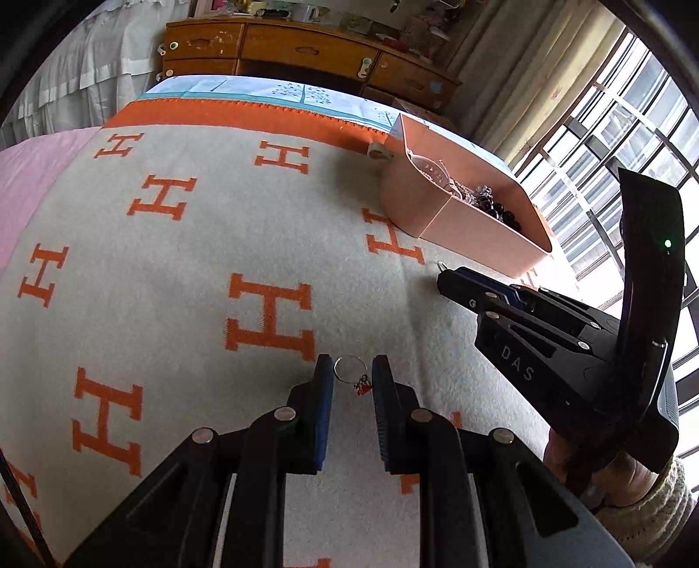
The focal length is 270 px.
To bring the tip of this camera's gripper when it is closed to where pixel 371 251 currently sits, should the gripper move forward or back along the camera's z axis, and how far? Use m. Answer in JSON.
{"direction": "forward", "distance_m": 0.048}

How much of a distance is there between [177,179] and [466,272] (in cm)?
22.1

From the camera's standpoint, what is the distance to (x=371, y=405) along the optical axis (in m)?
0.13

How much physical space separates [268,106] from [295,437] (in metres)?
0.32

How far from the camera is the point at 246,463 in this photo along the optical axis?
2.16 inches

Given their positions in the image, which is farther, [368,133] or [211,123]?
[368,133]

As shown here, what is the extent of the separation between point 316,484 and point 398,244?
0.16 meters

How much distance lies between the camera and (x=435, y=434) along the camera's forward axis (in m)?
0.07

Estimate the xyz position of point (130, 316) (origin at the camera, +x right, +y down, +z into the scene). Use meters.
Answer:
(-0.113, 0.011, 0.106)

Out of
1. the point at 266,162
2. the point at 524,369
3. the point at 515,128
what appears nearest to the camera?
the point at 524,369

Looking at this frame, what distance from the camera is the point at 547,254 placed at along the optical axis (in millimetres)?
195

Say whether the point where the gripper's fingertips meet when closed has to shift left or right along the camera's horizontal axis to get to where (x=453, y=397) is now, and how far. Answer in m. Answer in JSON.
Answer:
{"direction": "right", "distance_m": 0.064}

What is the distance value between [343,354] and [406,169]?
13.1cm

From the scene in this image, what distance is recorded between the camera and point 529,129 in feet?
1.62

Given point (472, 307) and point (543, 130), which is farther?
point (543, 130)

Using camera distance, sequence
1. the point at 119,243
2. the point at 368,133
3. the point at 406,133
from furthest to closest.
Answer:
1. the point at 368,133
2. the point at 406,133
3. the point at 119,243

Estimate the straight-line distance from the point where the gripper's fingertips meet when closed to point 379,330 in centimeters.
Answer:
3.2

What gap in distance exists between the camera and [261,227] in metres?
0.16

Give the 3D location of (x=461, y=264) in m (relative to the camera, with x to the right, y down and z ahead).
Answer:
(0.094, -0.026, 0.207)

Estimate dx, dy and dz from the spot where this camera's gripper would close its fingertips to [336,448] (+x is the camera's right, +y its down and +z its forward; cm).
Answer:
(-0.5, 3.7, -1.8)

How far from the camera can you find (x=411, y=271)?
18.2 centimetres

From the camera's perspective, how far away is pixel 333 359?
0.441 ft

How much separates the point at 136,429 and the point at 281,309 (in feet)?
0.33

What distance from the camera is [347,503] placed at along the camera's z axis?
3.91 inches

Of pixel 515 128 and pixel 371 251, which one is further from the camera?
pixel 515 128

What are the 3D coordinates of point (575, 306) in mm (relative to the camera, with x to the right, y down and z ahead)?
(147, 6, 127)

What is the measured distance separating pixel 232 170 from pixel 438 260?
0.571 feet
